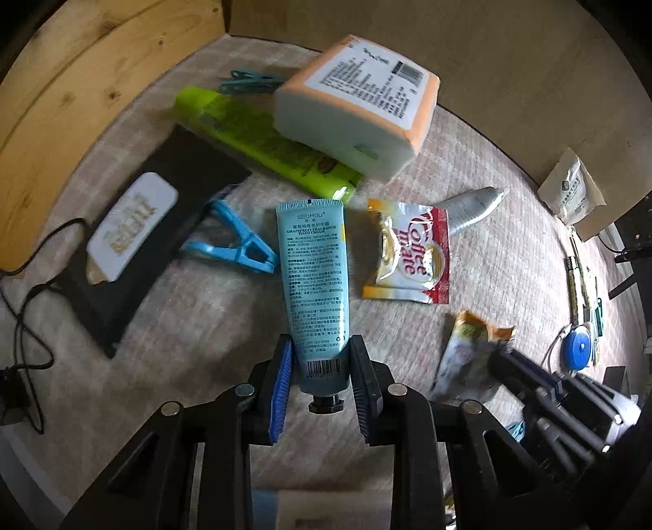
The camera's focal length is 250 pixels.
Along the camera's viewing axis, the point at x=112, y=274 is 4 in out.
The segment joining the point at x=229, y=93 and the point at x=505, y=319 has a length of 11 in.
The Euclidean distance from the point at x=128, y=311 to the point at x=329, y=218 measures 5 in.
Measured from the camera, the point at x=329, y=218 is 4 in away.
